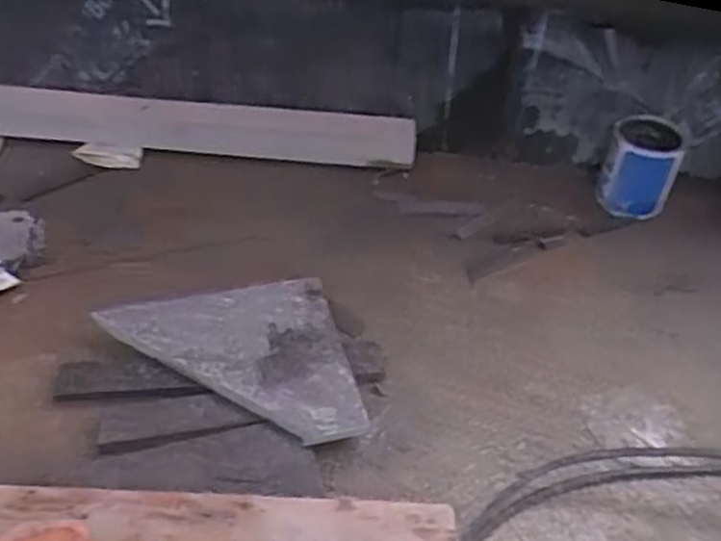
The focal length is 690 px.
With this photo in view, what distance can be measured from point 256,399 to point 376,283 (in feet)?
0.84

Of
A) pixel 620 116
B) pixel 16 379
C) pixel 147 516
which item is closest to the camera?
pixel 147 516

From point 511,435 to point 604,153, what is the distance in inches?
22.54

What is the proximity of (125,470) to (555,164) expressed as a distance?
0.81 metres

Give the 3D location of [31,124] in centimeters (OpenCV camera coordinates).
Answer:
(-52.7, -23.4, 110.2)

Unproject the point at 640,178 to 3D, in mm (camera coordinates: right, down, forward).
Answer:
(417, -137, 1024)

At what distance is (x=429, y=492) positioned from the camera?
697 mm

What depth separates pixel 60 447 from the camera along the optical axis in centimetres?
70.1

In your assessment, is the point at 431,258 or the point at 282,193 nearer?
the point at 431,258

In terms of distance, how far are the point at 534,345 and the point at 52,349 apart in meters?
0.58

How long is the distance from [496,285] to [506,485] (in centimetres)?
30.4

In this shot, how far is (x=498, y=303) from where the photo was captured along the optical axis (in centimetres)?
89.8

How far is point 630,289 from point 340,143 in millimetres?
494

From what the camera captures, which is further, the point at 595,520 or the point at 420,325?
the point at 420,325

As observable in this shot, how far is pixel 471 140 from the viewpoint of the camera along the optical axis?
114.7 centimetres

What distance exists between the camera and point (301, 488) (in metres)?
0.68

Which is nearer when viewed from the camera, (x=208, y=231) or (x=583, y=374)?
(x=583, y=374)

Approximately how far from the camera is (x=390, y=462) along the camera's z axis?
71.6 cm

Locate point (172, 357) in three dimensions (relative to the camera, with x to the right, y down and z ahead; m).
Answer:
(-0.211, 0.098, 0.773)

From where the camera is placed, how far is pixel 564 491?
2.299 ft

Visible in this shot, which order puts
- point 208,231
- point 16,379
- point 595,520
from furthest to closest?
point 208,231 → point 16,379 → point 595,520

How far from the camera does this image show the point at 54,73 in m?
1.23

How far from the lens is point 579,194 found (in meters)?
1.14
